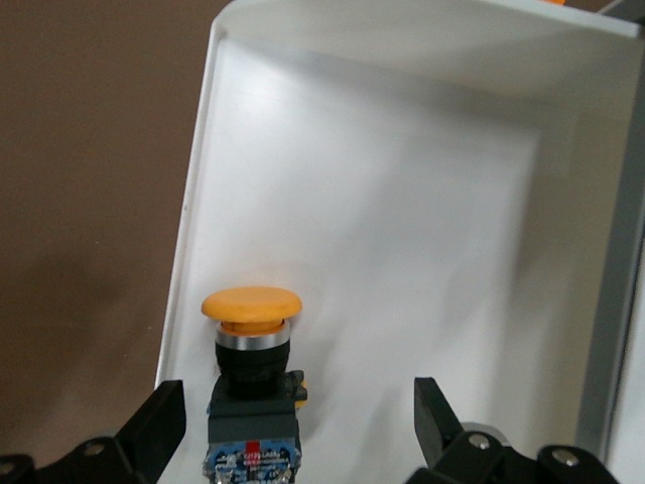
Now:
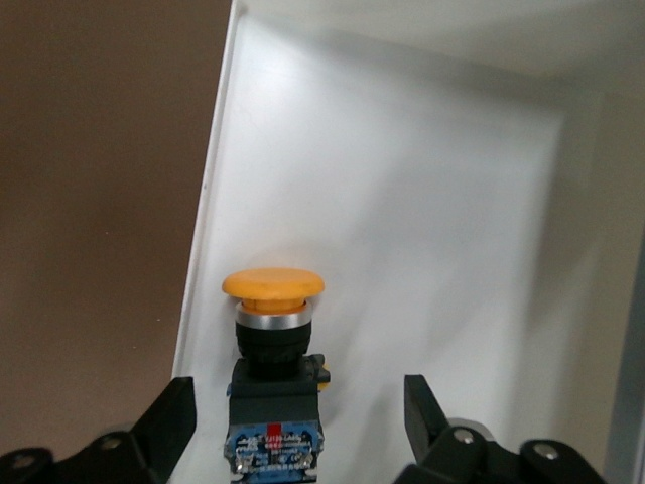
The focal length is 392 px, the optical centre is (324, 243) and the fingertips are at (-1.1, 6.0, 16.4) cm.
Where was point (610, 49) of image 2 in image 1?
[582, 71]
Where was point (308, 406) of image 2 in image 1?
[286, 424]
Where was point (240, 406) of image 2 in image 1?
[219, 425]
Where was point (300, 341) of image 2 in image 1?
[278, 360]
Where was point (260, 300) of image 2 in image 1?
[237, 323]
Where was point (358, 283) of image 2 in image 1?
[338, 300]
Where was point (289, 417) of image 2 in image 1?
[267, 435]
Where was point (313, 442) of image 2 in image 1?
[291, 458]
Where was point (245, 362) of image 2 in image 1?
[225, 380]
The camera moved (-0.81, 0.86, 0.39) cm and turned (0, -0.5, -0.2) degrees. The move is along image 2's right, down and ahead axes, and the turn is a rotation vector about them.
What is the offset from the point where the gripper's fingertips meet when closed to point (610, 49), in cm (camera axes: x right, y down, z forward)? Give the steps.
Same point in image 1: (582, 71)
Lens distortion: small
With the camera's turn undone = (582, 71) rotated by (0, 0.5, 0.2) degrees = (588, 71)
Parallax in x = 588 - 610 = -22 px
Pixels from centre = 588 - 324 = 264 px
Depth = (focal length × move right - pixels from centre × move ahead) / parallax = (392 × (-0.81) - 264 × 0.39) / (-22) = (-317.52 - 102.96) / (-22) = -420.48 / (-22) = 19.1 cm
Right of the camera ≈ 14.1 cm
Down from the camera ≈ -9.6 cm
Offset = (right, down, depth) - fingertips = (14.1, -9.6, 19.1) - (-1.1, 6.0, 16.4) = (15.2, -15.6, 2.7) cm
If I closed now, would that point be between the fingertips? no
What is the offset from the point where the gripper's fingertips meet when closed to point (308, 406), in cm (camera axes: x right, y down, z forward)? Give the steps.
Same point in image 1: (286, 424)
Lens distortion: small
With the camera's turn undone = (286, 424) rotated by (0, 0.5, 0.2) degrees = (289, 424)
Parallax in x = 289 - 308 = -19 px
Pixels from centre = 289 - 324 = -35 px
Depth = (focal length × move right - pixels from centre × move ahead) / parallax = (392 × (-0.81) - (-35) × 0.39) / (-19) = (-317.52 - (-13.65)) / (-19) = -303.87 / (-19) = 16.0 cm
Right of the camera = (x - centre x) × depth / focal length = (308 - 324) × 16.0 / 392 = -0.7 cm
Down from the camera = (y - centre y) × depth / focal length = (406 - 243) × 16.0 / 392 = 6.7 cm
Offset = (right, down, depth) - fingertips = (-0.7, 6.7, 16.0) - (-1.1, 6.0, 16.4) = (0.4, 0.7, -0.4) cm
If I closed now, would that point be between the fingertips? yes
